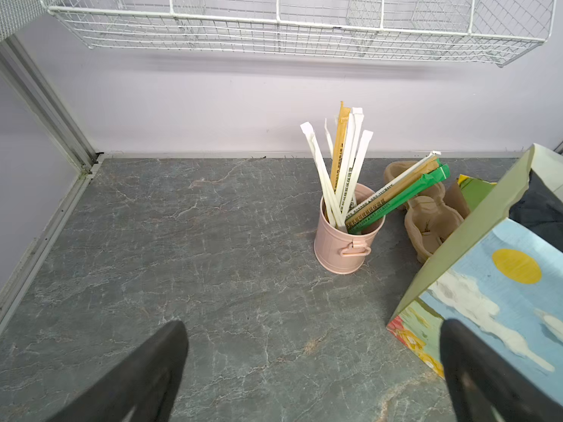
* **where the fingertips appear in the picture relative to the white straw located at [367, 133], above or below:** below
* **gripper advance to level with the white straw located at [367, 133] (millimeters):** 293
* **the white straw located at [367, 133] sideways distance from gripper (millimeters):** 89 to the right
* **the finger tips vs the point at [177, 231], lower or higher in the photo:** lower
